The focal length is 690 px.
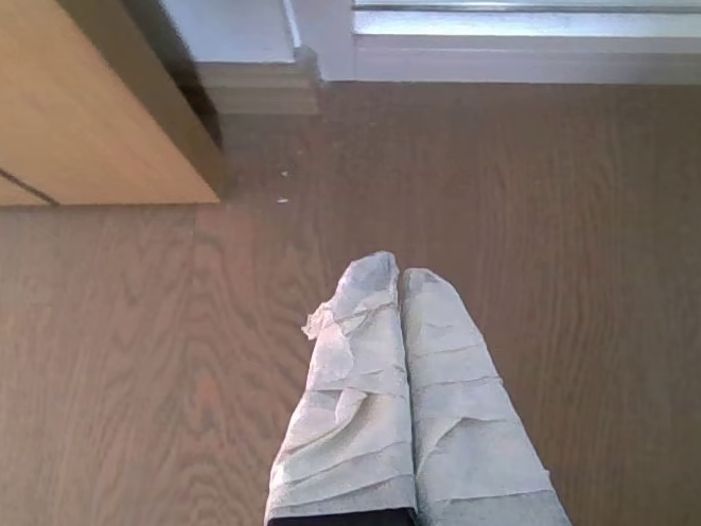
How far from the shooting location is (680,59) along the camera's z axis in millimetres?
617

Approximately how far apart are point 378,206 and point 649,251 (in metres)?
0.244

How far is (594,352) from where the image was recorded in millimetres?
601

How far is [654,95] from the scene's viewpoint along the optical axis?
2.114 feet

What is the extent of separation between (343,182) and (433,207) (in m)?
0.085

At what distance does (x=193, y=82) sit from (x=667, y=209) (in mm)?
434

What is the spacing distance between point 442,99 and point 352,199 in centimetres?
12.6

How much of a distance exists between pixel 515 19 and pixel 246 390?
391 mm

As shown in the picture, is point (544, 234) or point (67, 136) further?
point (544, 234)

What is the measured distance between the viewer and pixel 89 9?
331 mm

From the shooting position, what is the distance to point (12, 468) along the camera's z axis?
1.955 ft

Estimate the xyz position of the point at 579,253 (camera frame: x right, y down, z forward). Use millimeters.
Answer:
(203, -7, 618)

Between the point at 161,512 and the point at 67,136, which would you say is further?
the point at 161,512

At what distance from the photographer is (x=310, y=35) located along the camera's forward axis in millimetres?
573

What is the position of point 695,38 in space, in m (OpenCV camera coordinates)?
(0.283, -0.184, 0.585)

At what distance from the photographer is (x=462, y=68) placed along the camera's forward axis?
63.5 centimetres

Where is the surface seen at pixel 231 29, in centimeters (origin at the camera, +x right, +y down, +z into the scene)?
(-9.2, -17.9, 53.7)

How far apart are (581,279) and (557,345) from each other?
0.063 meters

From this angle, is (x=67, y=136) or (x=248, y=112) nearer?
(x=67, y=136)

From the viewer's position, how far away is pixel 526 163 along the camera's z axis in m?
0.635

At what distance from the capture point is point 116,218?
63.1 centimetres
